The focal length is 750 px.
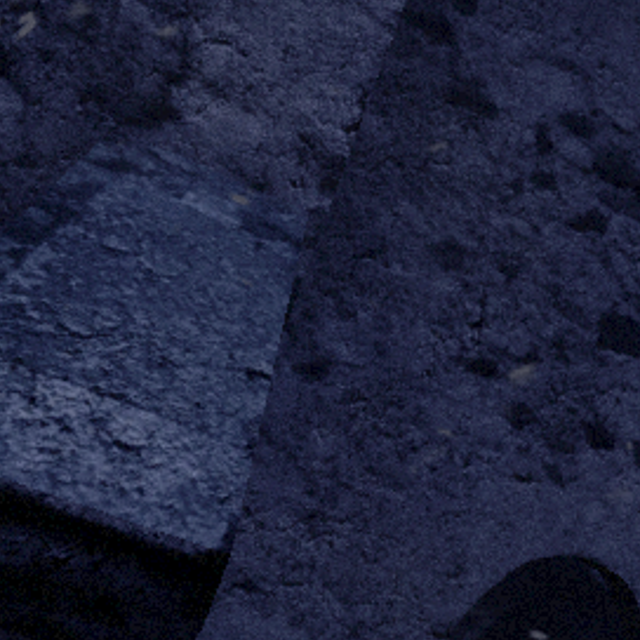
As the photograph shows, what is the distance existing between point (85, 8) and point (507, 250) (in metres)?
1.78

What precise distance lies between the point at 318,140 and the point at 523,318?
1.13m

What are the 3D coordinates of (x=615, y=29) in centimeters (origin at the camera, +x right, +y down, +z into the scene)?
(125, -119, 343)

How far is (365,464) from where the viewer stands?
9.61 ft

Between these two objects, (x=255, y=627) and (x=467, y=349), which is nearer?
(x=255, y=627)

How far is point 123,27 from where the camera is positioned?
8.70ft

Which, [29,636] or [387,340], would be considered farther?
[387,340]

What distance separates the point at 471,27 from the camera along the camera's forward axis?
3.31 metres

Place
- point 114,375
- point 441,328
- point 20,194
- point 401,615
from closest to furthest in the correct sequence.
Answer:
1. point 114,375
2. point 20,194
3. point 401,615
4. point 441,328

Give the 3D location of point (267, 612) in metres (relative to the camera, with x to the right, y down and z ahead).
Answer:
(-0.21, 1.14, 2.76)

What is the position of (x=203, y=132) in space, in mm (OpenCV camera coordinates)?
(-388, -597, 2643)

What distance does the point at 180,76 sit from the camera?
2659 millimetres

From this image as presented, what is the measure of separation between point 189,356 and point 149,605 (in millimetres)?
603

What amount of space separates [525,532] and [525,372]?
66cm

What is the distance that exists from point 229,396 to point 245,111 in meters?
1.39

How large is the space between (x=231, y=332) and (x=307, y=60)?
52.2 inches

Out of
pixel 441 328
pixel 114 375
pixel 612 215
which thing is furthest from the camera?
pixel 612 215

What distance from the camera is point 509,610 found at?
3147 mm

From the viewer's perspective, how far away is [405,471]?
2.95 meters

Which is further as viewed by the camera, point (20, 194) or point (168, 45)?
point (168, 45)

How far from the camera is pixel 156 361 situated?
1588 millimetres

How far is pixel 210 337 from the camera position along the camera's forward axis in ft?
5.73

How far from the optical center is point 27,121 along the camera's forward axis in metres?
2.54
